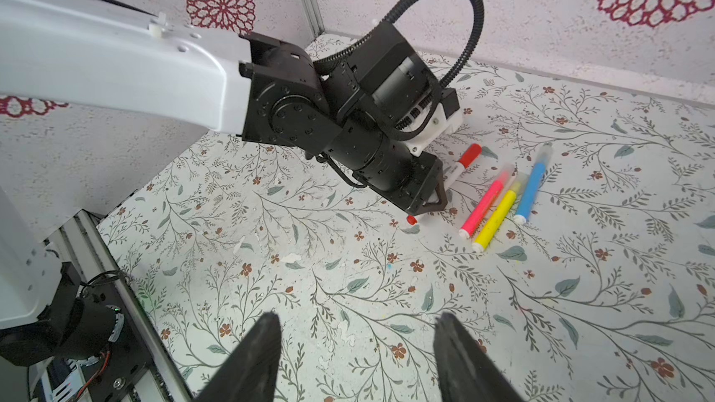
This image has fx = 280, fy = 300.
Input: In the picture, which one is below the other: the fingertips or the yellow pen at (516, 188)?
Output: the fingertips
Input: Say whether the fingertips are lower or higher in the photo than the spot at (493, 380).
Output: higher
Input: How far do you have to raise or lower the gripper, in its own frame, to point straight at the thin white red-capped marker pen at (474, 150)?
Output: 8.6 cm down
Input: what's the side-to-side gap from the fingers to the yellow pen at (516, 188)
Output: 22.9 cm to the right
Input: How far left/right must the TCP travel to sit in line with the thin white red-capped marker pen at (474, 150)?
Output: 18.6 cm to the right
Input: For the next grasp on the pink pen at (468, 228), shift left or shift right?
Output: right
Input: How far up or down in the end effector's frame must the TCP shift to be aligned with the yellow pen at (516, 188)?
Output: 11.7 cm down
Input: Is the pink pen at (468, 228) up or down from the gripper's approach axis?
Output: down
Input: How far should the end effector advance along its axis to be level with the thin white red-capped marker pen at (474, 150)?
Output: 34.1 cm
